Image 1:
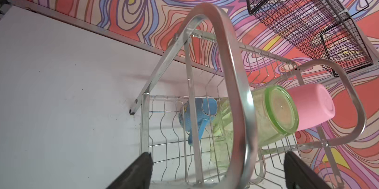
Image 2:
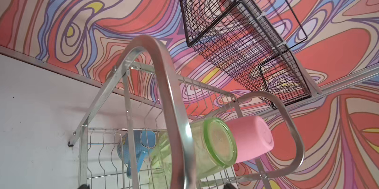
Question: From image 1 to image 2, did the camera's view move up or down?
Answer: Up.

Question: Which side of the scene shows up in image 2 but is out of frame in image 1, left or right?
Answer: Right.

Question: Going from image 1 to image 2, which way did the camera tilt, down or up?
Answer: Up.

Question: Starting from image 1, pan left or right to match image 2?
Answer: Right.

